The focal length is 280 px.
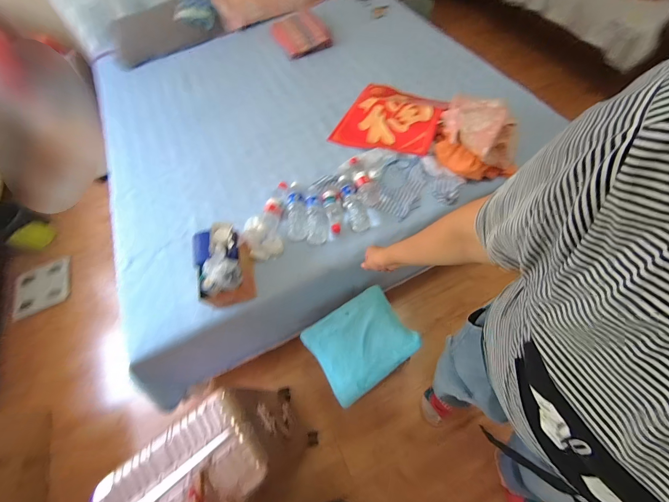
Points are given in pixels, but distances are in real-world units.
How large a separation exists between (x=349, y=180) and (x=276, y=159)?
1.095 ft

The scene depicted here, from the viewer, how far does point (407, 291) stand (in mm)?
1362

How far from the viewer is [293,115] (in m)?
1.276

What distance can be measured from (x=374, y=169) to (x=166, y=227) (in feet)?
2.637

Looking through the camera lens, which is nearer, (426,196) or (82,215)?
(426,196)

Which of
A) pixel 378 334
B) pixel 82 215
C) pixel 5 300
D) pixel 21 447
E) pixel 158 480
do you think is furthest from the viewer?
pixel 82 215

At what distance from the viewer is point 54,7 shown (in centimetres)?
164.8

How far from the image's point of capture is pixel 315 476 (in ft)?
3.332

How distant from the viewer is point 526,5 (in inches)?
73.66

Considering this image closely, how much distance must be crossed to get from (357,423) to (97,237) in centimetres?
174.7

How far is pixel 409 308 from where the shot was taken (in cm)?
133.6

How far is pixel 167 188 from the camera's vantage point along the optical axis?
1140mm

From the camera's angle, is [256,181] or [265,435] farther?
[256,181]

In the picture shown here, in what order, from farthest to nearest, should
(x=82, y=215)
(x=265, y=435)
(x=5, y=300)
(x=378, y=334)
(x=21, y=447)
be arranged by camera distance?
(x=82, y=215), (x=5, y=300), (x=21, y=447), (x=378, y=334), (x=265, y=435)

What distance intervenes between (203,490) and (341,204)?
827 mm

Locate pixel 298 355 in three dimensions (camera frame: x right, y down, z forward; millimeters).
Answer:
(-156, 459, 1247)

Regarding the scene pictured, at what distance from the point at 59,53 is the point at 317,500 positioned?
2.728m

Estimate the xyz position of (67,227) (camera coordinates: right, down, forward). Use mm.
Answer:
(-1559, -137, 1665)

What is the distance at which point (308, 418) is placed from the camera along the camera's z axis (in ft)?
3.691

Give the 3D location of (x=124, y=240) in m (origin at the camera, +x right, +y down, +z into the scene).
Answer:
(-0.769, -0.040, 1.043)

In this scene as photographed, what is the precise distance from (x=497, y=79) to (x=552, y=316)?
57.10 inches

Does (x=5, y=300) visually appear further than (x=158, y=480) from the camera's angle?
Yes

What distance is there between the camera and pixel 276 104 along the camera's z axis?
4.308ft
